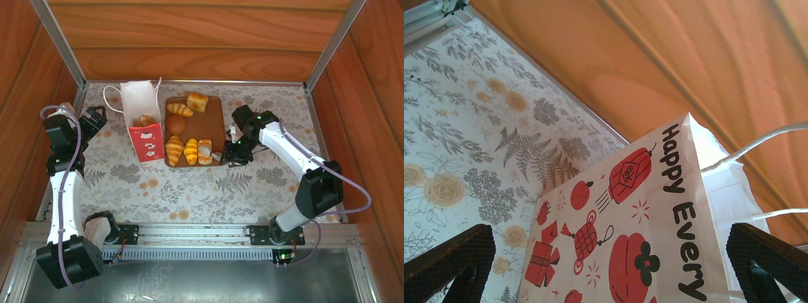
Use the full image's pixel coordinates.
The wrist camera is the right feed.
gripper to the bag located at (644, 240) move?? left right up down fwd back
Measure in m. 0.028 meters right, 0.079 meters down and 0.074 meters forward, relative to the hand.
